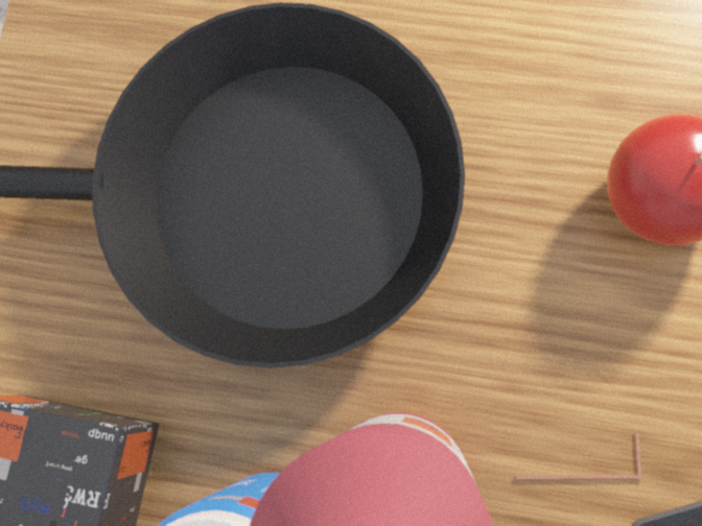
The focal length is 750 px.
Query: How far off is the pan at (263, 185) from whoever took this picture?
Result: 52.0 centimetres
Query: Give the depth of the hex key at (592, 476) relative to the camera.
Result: 46.6 centimetres
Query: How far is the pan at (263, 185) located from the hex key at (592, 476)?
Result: 28.9 centimetres
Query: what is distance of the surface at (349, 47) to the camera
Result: 50.6 centimetres
